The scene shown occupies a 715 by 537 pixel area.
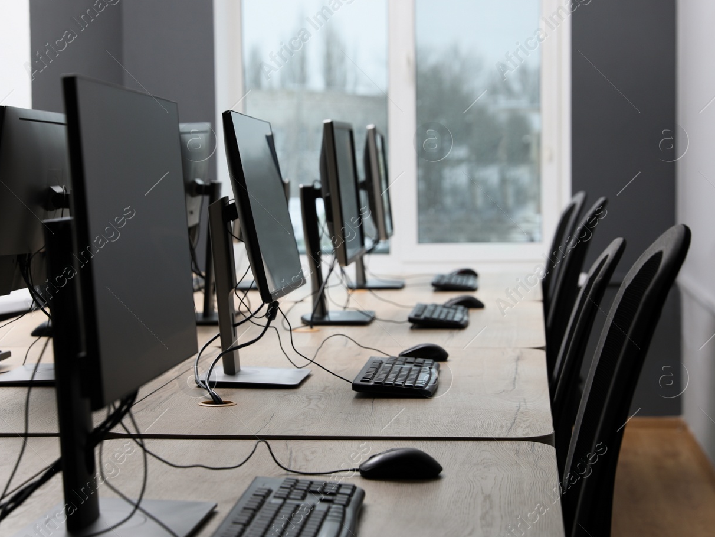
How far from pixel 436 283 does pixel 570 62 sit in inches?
57.4

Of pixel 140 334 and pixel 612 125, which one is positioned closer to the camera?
pixel 140 334

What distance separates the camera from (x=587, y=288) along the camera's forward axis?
5.33 feet

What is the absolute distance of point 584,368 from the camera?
12.8 feet

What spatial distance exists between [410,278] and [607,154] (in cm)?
118

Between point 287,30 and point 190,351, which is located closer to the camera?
point 190,351

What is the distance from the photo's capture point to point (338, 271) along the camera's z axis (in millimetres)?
3608

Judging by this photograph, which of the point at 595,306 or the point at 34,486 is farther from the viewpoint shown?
the point at 595,306

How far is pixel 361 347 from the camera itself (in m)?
2.08

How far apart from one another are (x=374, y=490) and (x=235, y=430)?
0.36 m

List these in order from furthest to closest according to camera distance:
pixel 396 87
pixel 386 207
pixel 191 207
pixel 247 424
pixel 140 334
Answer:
pixel 396 87
pixel 386 207
pixel 191 207
pixel 247 424
pixel 140 334

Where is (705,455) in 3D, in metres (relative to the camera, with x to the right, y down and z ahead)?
(1.38, 0.74, 3.20)

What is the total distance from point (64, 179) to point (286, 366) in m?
0.66

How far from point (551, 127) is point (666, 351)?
1262mm

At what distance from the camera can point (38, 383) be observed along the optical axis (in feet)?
5.60

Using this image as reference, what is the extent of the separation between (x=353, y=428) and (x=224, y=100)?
3.24 meters

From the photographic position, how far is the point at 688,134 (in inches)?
139

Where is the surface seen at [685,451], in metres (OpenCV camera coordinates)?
(1.42, 0.79, 3.48)

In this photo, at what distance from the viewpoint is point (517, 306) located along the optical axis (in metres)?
2.75

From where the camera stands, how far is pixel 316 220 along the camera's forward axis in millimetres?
2285

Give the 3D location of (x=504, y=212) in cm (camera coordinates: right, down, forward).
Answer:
(79, -30, 428)

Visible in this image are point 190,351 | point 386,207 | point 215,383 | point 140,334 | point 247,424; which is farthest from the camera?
point 386,207

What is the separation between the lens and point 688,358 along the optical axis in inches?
142
